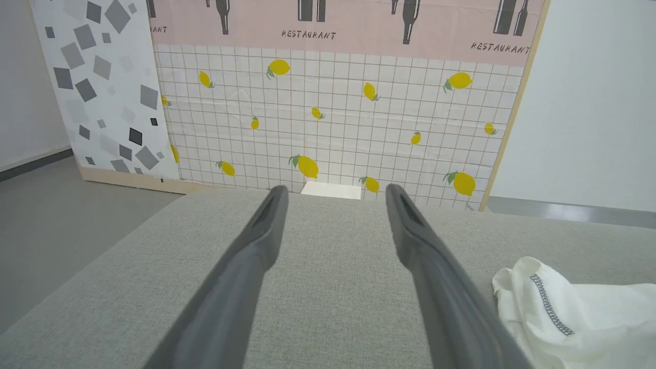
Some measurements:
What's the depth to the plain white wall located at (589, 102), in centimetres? 92.7 centimetres
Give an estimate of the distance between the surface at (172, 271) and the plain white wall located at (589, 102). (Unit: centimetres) 141.7 centimetres
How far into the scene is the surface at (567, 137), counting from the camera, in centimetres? 99.0 centimetres
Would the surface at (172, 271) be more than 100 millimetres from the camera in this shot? yes
